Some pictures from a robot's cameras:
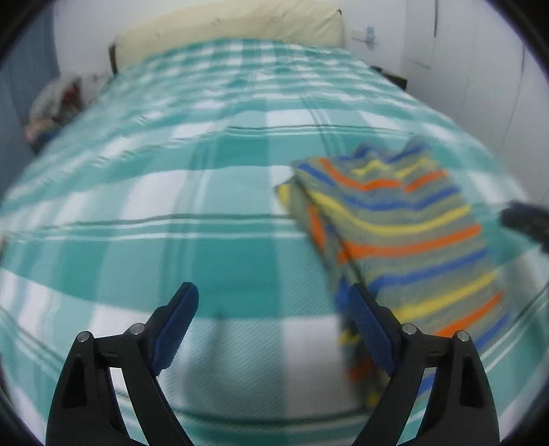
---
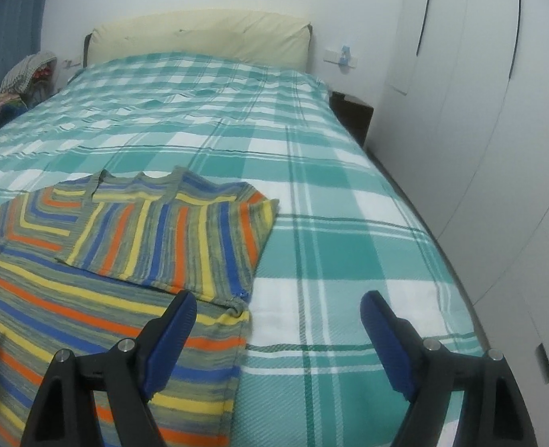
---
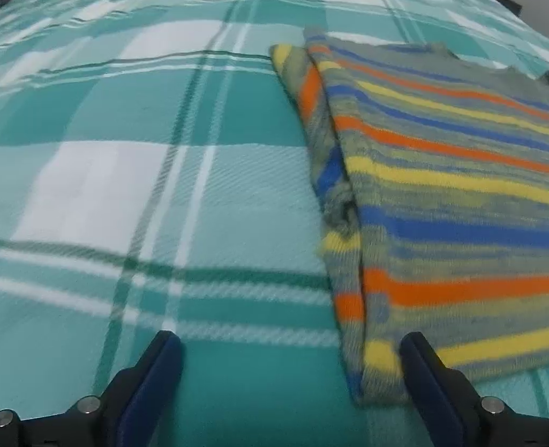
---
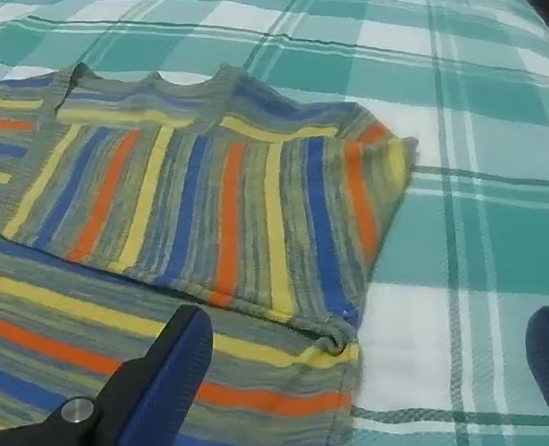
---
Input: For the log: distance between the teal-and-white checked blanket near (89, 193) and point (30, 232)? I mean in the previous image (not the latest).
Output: Close to 3.6 centimeters.
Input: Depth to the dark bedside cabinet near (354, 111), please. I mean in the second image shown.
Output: 136.0 centimeters.
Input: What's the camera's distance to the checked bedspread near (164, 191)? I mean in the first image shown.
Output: That's 22.5 centimeters.
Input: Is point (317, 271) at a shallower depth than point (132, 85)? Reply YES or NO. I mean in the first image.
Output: YES.
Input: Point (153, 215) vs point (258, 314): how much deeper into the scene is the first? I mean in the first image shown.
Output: by 5.7 centimeters
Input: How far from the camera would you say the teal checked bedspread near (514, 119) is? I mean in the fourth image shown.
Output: Around 34.5 centimeters.
